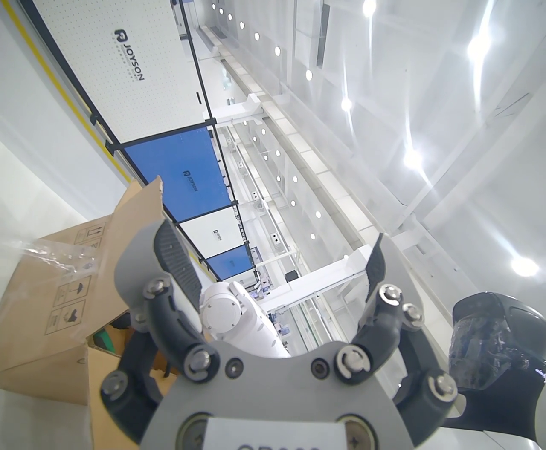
Input: Give me the depth of the spot at pixel [385, 160].
A) 4.57 m
B) 2.51 m
Output: A) 4.57 m
Input: How much distance separates the camera from the spot at pixel [297, 430]?
Output: 0.05 m
Input: How far away does the spot at pixel [201, 119] sit from the point where this was shot?
A) 1.05 m
B) 2.23 m
C) 0.49 m
D) 4.73 m
Output: B) 2.23 m
Input: Please give distance of the spot at pixel [318, 162] from the spot at pixel [201, 119].
A) 9.89 m
B) 4.64 m
Output: B) 4.64 m
Input: Is the spot at pixel [465, 105] out past 1.5 m from the camera?
A) Yes
B) No
Output: A) Yes
